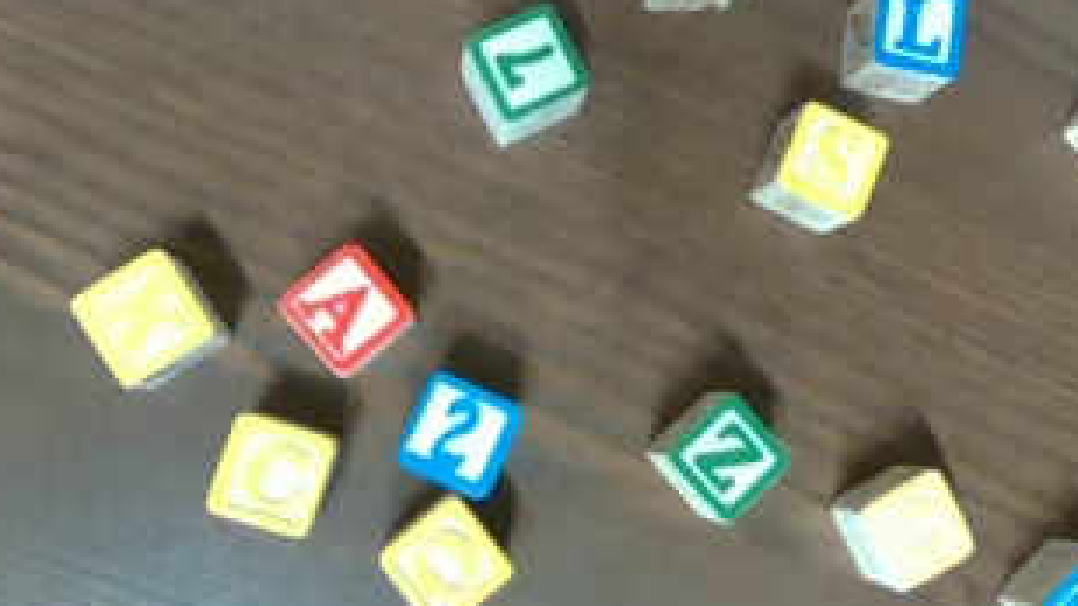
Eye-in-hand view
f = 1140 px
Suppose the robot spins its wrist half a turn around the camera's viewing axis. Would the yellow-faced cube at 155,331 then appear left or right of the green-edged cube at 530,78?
right
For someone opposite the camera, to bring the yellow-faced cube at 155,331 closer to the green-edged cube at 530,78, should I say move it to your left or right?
left
